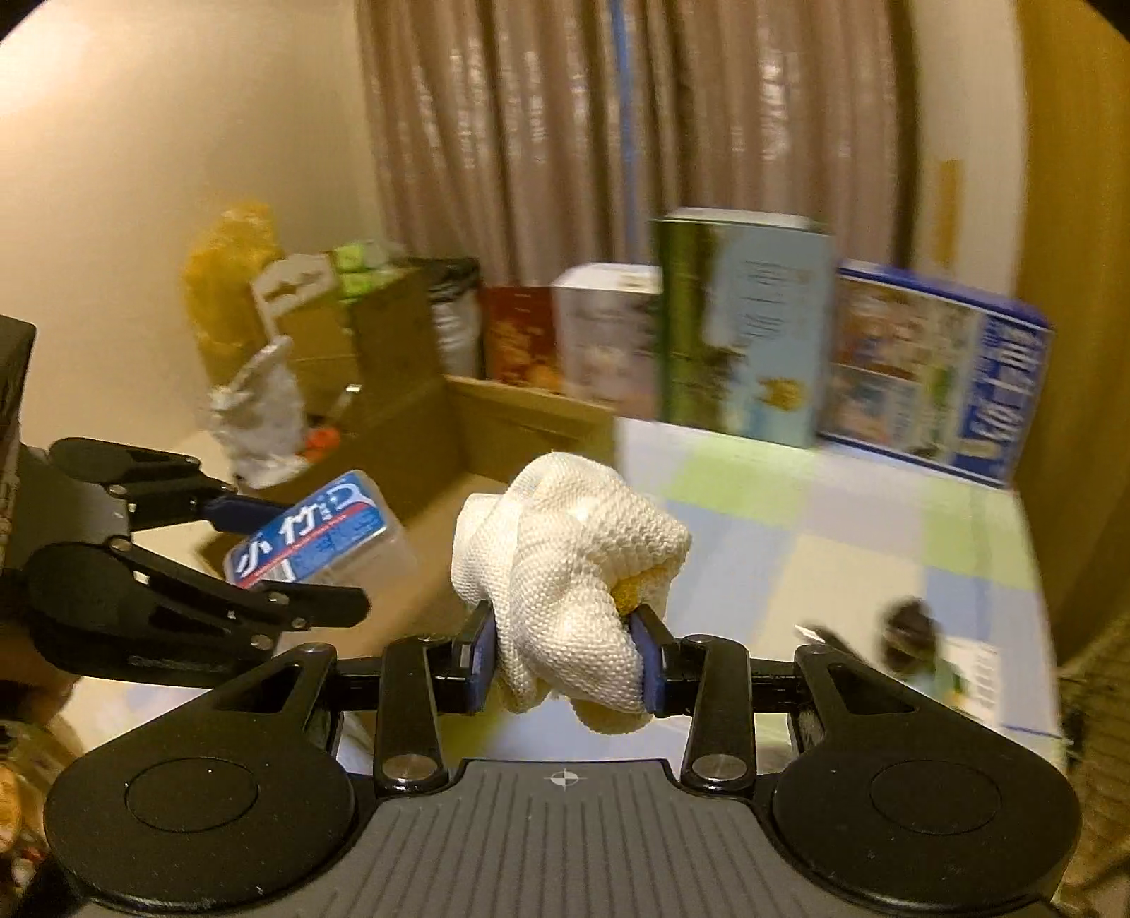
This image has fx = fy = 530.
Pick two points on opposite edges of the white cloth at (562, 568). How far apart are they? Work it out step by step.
Physical span ≈ 6.6 cm
Edges: (523, 709), (593, 462)
Span in pixels = √((593 - 523)² + (709 - 462)²) = 257 px
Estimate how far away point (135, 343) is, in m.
1.183
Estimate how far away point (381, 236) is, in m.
1.861
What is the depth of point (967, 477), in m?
0.531
